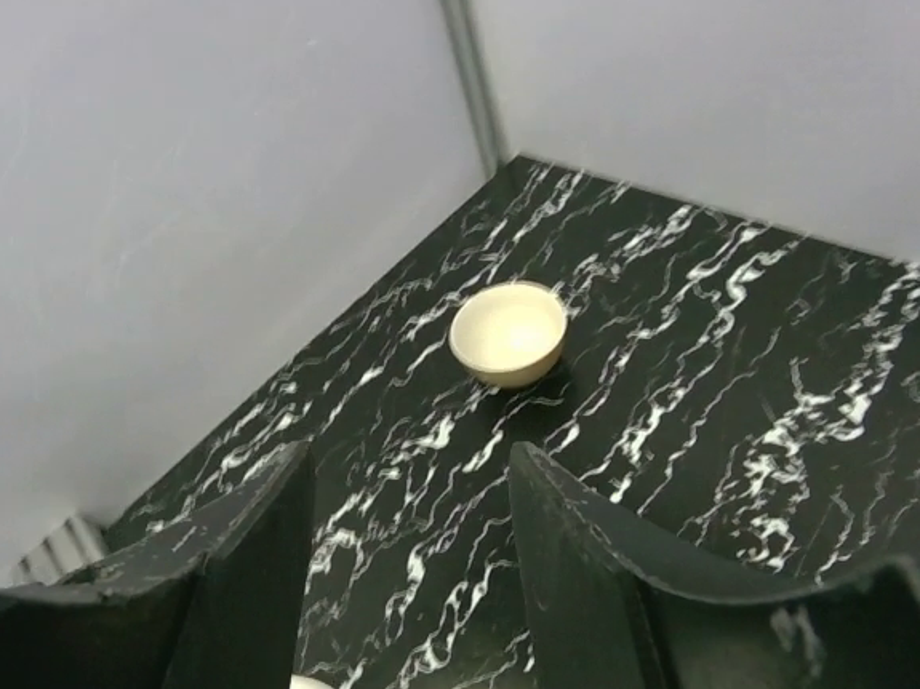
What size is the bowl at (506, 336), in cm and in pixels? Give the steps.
Physical size: about 11.2 cm
Edges: (450, 334), (564, 334)
Apparent size = 564 - 450 = 114 px
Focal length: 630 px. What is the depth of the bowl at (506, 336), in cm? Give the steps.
Distance = focal length * physical size / apparent size = 630 * 11.2 / 114 = 61.9 cm
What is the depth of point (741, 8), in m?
0.543
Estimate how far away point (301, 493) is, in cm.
13.5
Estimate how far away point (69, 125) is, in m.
0.552
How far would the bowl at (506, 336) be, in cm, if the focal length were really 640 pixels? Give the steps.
Distance = focal length * physical size / apparent size = 640 * 11.2 / 114 = 62.9 cm
